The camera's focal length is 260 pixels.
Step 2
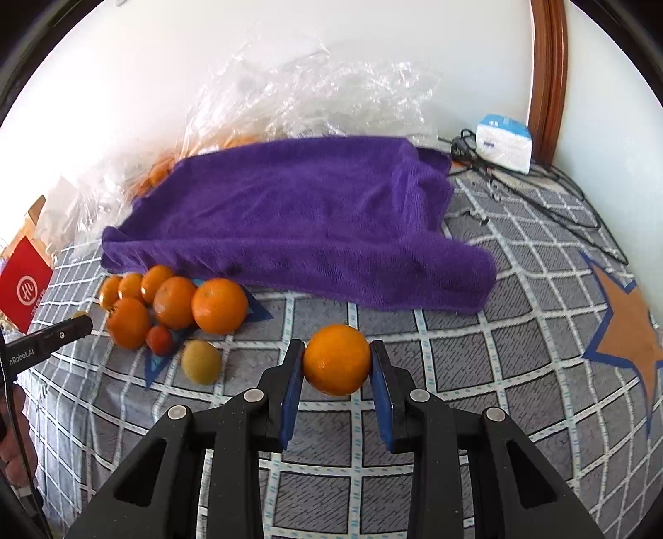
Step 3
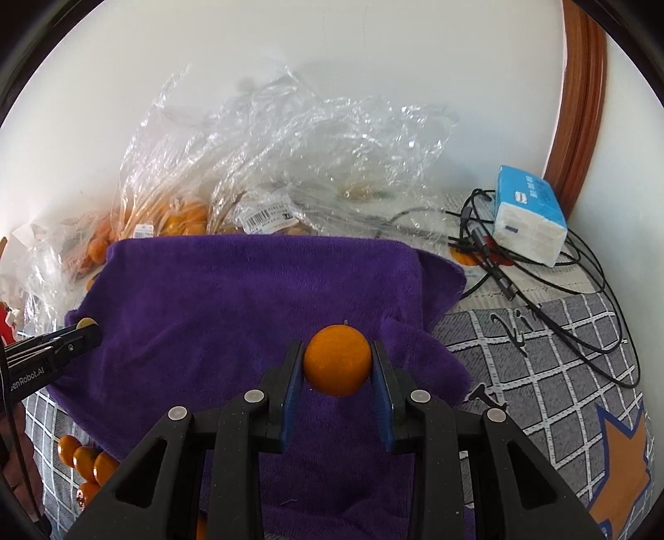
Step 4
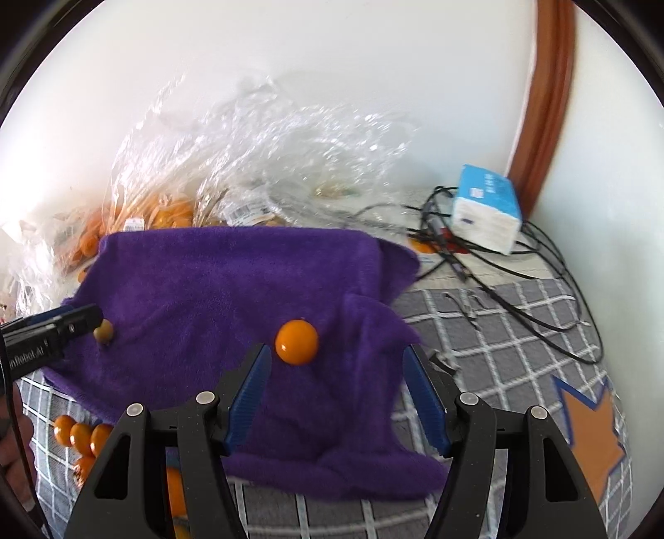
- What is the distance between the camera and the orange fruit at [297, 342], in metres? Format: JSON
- {"answer_m": 0.172}
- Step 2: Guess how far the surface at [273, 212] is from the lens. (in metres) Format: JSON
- {"answer_m": 0.239}
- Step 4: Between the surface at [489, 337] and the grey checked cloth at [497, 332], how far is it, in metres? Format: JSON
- {"answer_m": 0.015}
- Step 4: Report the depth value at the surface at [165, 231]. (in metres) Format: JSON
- {"answer_m": 0.242}
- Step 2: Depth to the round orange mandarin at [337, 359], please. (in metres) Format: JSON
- {"answer_m": 0.098}
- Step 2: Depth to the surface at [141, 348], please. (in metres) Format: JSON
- {"answer_m": 0.158}
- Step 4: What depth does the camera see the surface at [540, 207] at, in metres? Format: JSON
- {"answer_m": 0.352}
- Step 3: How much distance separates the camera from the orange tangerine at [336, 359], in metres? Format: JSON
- {"answer_m": 0.102}
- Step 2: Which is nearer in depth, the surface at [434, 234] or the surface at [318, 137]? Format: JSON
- {"answer": "surface at [434, 234]"}
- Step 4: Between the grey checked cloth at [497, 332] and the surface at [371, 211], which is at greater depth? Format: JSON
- {"answer": "surface at [371, 211]"}
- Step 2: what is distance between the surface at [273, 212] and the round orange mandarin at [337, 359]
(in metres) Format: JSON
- {"answer_m": 0.183}
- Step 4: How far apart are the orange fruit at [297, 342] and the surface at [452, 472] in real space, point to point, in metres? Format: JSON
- {"answer_m": 0.137}
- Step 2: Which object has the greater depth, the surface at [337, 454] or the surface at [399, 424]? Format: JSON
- {"answer": "surface at [337, 454]"}
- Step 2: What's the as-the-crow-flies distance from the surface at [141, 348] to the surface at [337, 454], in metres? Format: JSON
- {"answer_m": 0.170}
